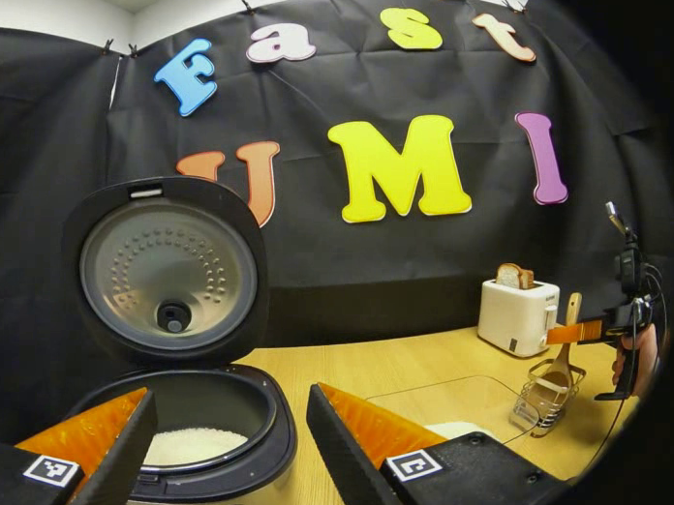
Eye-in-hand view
depth order the rice cooker at 198,463 vs the worktop at 391,367 - farther: The worktop.
depth order the point at 323,223 vs the point at 135,238 - farther: The point at 323,223.
depth order the point at 121,243 vs the point at 270,475 - farther: The point at 121,243.
depth order the point at 249,87 vs the point at 222,405 - farther: The point at 249,87.
lens-to-point at 497,236 distance: 73 cm.
